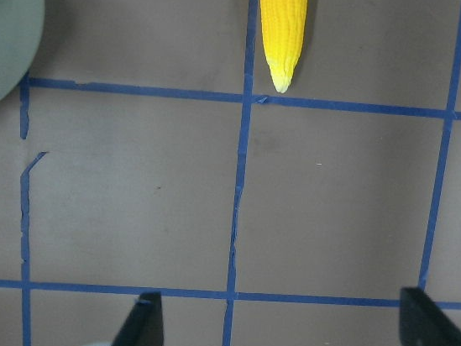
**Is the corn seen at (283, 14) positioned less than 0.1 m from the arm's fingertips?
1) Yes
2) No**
2

